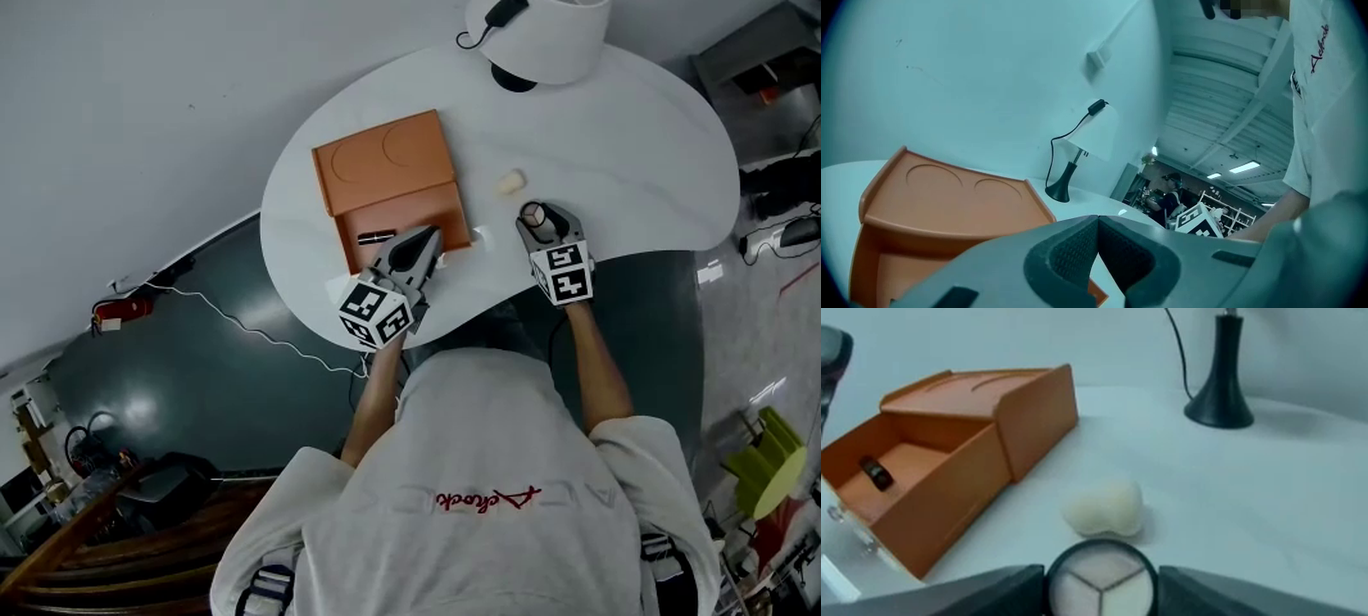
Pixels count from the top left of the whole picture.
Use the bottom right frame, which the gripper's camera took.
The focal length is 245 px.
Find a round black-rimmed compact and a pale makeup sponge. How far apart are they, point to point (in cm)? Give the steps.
Round black-rimmed compact: at (1101, 603), depth ~ 8.8 cm
Pale makeup sponge: at (1104, 505), depth ~ 15.4 cm
Gap in the image plane ~ 2.4 cm
Depth gap = 15.4 - 8.8 = 6.6 cm
Straight-line distance = sqrt(gap in the image plane**2 + depth gap**2) = sqrt(2.4**2 + 6.6**2) = 7.0 cm
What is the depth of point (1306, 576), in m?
0.119
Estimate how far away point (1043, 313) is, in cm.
44.2
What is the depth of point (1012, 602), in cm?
7.2
